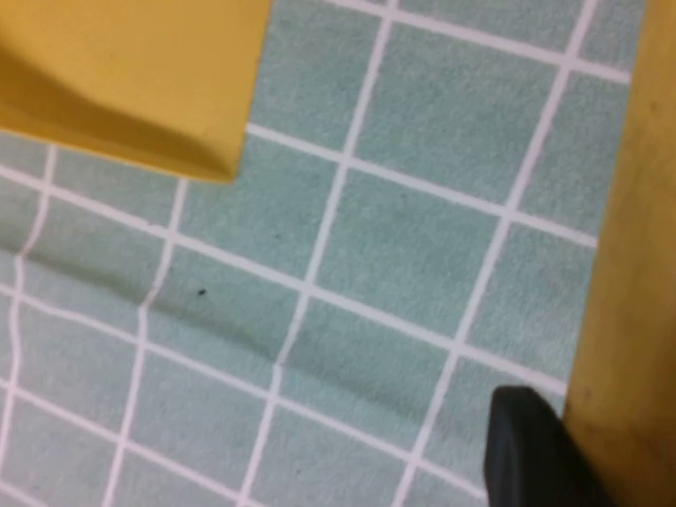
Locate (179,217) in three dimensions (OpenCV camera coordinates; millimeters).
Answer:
(-48, -14, 199)

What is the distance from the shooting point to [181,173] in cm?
19.1

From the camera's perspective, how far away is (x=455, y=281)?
17.9 centimetres

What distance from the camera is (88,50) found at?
0.20 metres

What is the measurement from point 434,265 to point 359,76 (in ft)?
0.19

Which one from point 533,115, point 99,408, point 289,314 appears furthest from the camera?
point 99,408

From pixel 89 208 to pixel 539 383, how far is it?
0.15 metres

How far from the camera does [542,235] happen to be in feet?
0.56

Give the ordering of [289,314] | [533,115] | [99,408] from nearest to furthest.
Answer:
[533,115] < [289,314] < [99,408]

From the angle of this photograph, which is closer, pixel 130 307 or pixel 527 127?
pixel 527 127

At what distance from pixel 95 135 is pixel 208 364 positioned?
81 millimetres

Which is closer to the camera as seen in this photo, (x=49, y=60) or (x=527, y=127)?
(x=527, y=127)

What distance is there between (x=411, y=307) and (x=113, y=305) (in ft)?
0.33

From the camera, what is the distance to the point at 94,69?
0.649 ft

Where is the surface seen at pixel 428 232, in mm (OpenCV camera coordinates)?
(28, -8, 179)

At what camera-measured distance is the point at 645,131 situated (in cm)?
8.5

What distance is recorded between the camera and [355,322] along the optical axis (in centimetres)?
19.0

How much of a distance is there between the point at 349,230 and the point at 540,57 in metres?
0.07

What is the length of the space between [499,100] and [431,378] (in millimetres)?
80

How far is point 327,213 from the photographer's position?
0.19 metres

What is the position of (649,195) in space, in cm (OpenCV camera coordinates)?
(4.1, -0.9, 8.2)

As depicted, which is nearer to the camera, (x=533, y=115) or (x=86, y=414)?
(x=533, y=115)

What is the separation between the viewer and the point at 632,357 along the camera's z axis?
0.272ft
